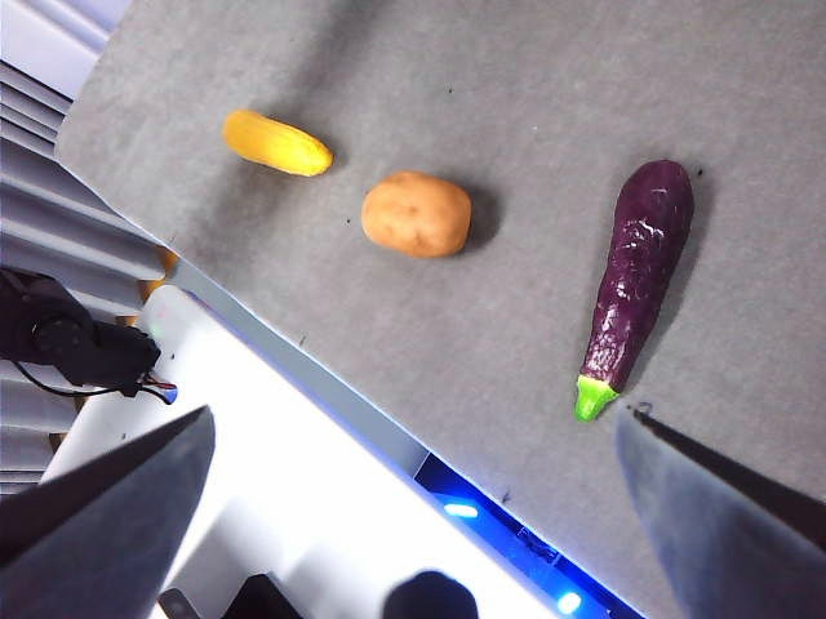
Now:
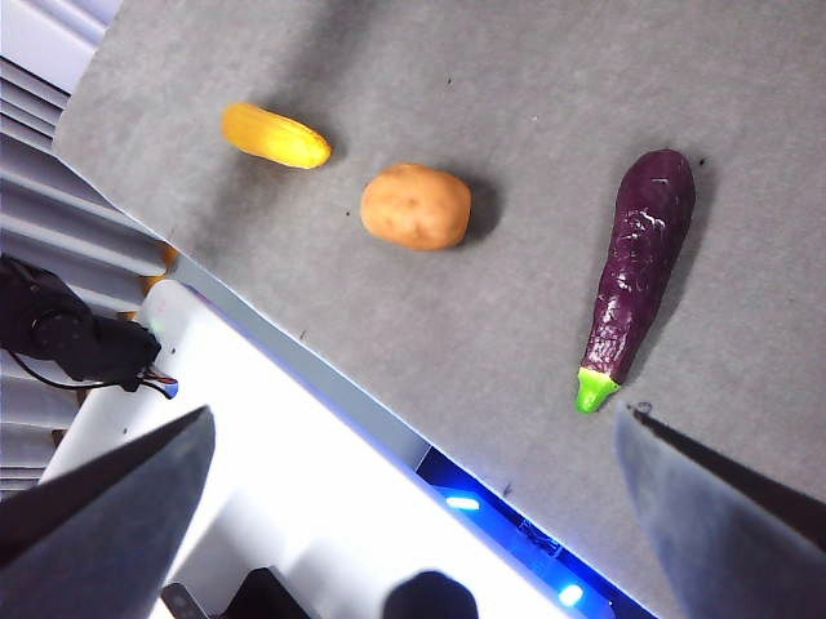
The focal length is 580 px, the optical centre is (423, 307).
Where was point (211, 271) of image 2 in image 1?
[211, 277]
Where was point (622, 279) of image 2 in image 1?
[621, 287]
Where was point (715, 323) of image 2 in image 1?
[713, 332]
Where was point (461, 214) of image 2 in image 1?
[461, 222]
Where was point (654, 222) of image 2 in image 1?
[653, 232]
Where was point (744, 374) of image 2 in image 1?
[742, 383]
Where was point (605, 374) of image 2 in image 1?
[604, 382]
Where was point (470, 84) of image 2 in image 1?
[471, 93]
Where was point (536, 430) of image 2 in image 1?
[535, 437]
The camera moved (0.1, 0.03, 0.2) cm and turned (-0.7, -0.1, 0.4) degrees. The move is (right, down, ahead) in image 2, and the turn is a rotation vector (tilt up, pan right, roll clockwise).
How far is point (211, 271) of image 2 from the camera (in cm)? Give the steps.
In image 1: (211, 277)
Lens distortion: small
Without the rotation = (211, 277) rotated by (0.7, 0.1, -0.4) degrees = (212, 271)
Parallax in x = 212 - 211 = 1 px, too small to triangulate
Depth: about 57.2 cm
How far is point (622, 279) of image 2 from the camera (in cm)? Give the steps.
In image 1: (621, 287)
Lens distortion: small
Without the rotation = (621, 287) rotated by (0.7, 0.1, -0.4) degrees = (622, 279)
Parallax in x = 622 - 622 = 0 px, too small to triangulate
Depth: about 34.8 cm
